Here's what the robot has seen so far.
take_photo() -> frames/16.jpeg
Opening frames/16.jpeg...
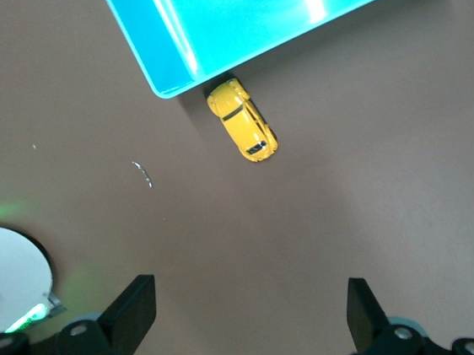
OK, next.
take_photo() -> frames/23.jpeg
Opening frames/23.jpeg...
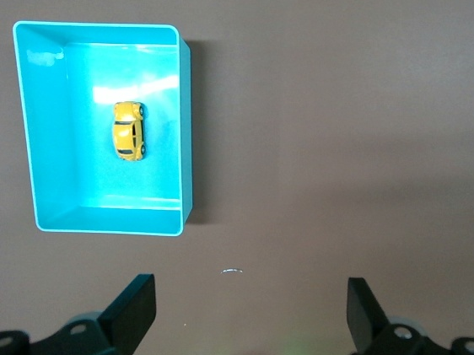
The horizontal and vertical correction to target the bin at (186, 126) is 13.6 centimetres left and 10.5 centimetres up.
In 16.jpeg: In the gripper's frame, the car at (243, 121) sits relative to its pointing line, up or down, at 10.3 centimetres up.
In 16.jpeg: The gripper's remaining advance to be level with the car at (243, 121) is 23.3 centimetres.
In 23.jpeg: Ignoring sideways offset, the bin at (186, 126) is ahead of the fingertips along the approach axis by 39.9 centimetres.
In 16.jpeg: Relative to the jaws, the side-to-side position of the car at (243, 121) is 2.5 centimetres left.
